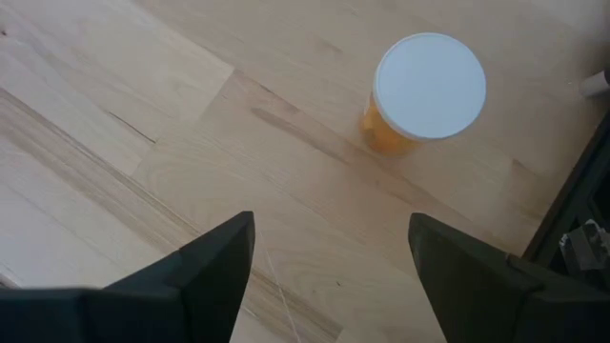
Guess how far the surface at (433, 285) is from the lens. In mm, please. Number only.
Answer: 86
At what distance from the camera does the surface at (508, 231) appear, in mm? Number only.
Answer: 173
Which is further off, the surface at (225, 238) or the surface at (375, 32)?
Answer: surface at (375, 32)
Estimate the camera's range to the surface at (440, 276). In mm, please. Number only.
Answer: 82
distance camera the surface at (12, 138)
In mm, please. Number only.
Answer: 192
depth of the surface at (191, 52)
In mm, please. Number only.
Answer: 191
